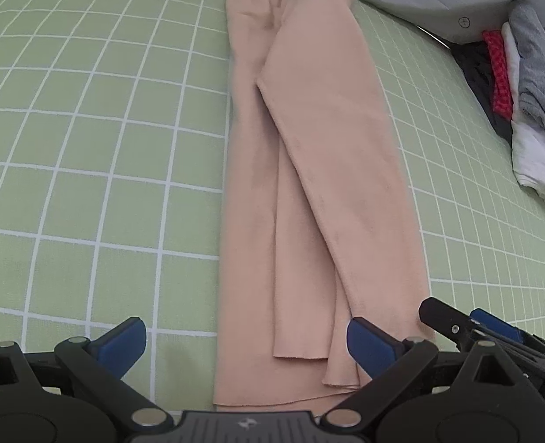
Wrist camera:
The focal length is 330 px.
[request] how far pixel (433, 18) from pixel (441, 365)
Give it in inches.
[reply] Roughly 26.5 in.
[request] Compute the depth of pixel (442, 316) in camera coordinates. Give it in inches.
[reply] 7.4 in or so.
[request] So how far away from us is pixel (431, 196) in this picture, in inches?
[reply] About 12.6 in.
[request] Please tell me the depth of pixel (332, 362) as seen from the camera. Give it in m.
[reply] Roughly 0.180 m from the viewpoint.
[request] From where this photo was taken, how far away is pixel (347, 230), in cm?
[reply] I'd estimate 23.4 cm.
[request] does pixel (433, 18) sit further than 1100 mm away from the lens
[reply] nope
